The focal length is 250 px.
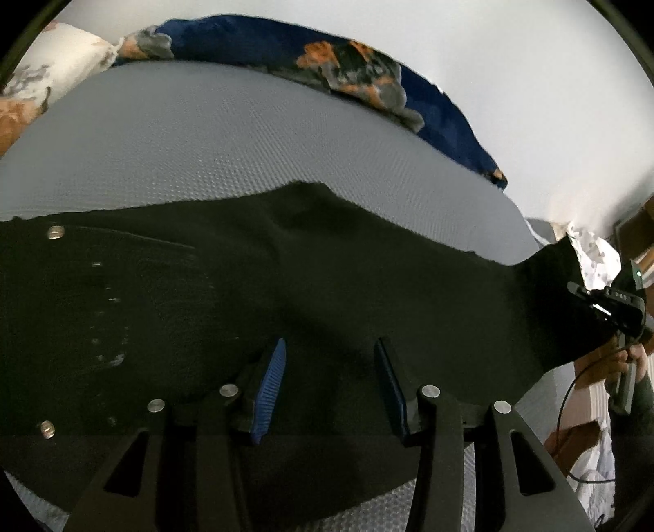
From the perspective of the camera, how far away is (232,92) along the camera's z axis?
274mm

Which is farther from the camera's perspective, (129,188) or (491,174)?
(491,174)

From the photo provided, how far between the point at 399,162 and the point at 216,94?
29.0cm

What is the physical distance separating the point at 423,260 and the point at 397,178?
138mm

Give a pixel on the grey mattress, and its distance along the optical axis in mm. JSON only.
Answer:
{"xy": [213, 143], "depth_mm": 208}

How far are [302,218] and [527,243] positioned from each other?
25.19 inches

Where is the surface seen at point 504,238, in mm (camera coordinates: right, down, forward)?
(360, -78, 421)

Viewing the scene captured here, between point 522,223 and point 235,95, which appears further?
point 522,223

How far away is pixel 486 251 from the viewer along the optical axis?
34.2 cm

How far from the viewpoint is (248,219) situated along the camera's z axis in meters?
0.176

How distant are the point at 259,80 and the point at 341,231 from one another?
34.5cm

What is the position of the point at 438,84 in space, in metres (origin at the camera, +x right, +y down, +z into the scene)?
(0.263, -0.455, 0.427)

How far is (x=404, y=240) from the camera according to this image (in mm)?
242

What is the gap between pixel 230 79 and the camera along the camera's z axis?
29.6 cm

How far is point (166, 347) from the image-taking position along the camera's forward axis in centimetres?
11.6

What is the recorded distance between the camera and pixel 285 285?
167 mm

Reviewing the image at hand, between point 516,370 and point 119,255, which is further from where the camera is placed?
point 516,370

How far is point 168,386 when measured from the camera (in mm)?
106
